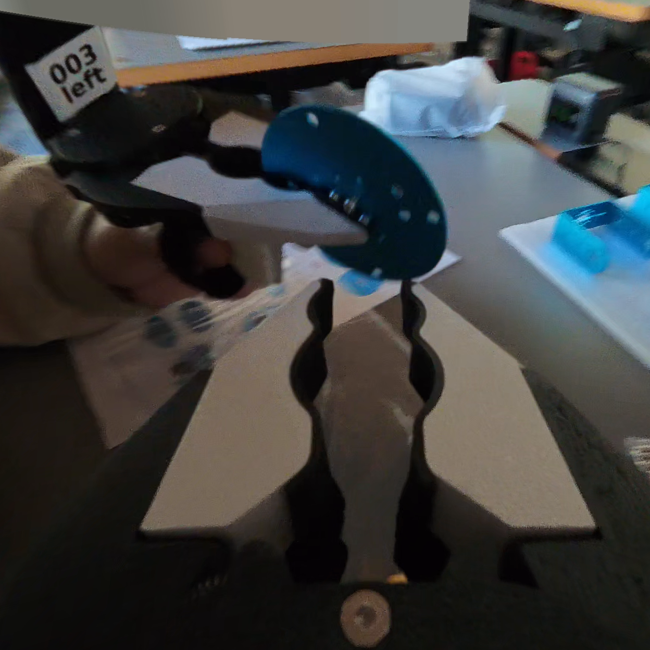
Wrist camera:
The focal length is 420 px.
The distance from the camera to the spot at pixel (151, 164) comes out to 20.4 centimeters.
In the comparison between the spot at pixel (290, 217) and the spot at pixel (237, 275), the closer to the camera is the spot at pixel (290, 217).
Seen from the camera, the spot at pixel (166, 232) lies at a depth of 19.5 centimeters.
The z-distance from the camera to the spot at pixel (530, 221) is 38.1 centimeters.
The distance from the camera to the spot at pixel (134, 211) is 18.1 centimeters.
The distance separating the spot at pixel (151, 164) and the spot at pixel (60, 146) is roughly 4.3 centimeters.
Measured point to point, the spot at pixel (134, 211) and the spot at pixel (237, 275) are 5.2 centimeters apart.
